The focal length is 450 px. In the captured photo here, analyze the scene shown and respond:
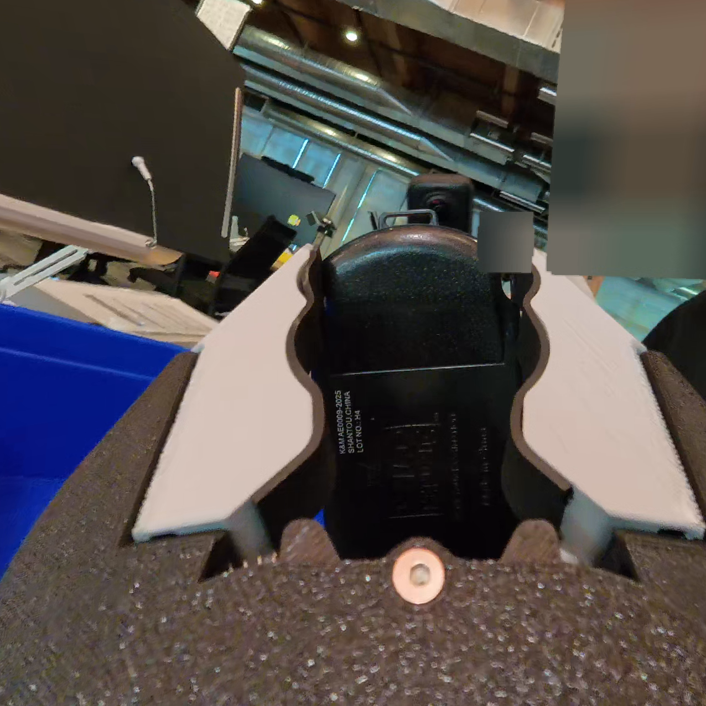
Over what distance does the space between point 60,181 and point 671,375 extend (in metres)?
0.49

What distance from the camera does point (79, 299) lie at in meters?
0.72

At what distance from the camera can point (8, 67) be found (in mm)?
375

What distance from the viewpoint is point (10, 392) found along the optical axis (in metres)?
0.31

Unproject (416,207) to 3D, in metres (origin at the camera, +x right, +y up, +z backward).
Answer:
(0.045, 0.101, -0.286)

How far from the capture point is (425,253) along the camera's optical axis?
122mm

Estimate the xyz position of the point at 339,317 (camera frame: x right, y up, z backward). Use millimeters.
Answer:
(-2, 12, -132)

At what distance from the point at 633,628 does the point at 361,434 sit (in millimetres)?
96

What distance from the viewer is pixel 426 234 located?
4.78 inches

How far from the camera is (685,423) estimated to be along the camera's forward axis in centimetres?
7.0

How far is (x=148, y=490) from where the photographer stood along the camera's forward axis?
0.07 metres

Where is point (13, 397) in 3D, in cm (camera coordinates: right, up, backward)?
(-19.6, -2.0, -30.8)

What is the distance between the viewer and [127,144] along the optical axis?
475 mm

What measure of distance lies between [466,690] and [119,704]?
3.3 cm

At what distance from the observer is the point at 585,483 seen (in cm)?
6.5
